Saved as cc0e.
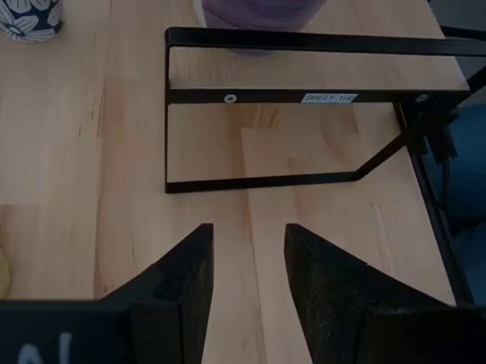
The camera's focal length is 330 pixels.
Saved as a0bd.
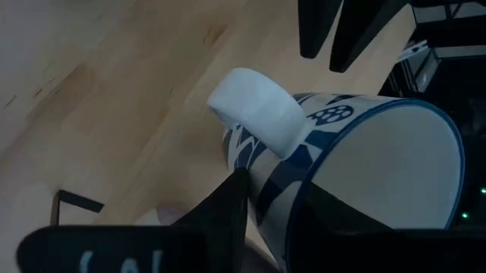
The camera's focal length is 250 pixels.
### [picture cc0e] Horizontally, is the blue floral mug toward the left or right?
left

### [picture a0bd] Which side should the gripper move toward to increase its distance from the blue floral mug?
left

